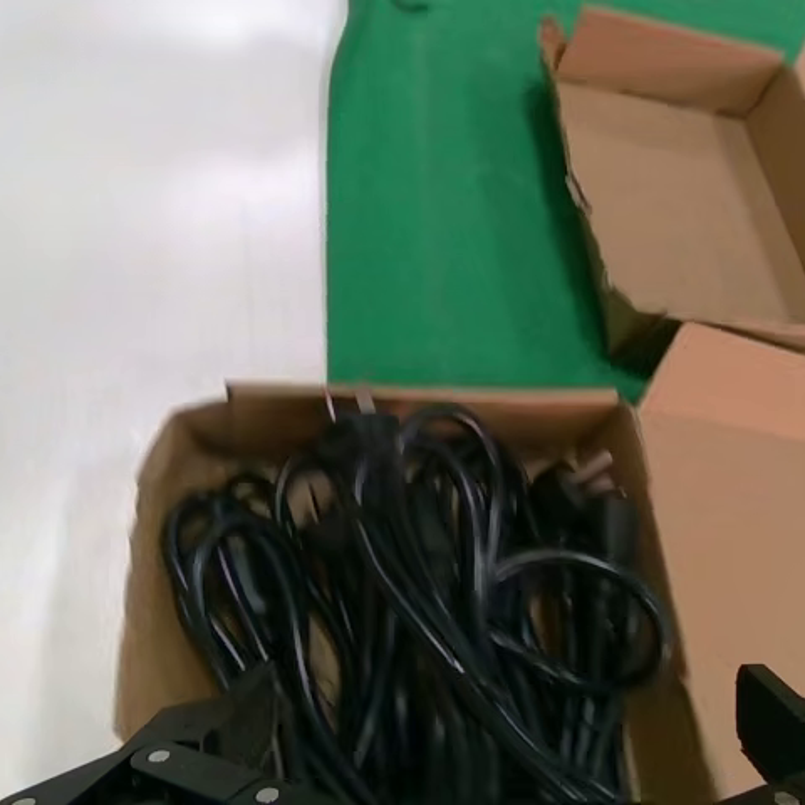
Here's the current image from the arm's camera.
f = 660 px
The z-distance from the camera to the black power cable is 8.7 inches.
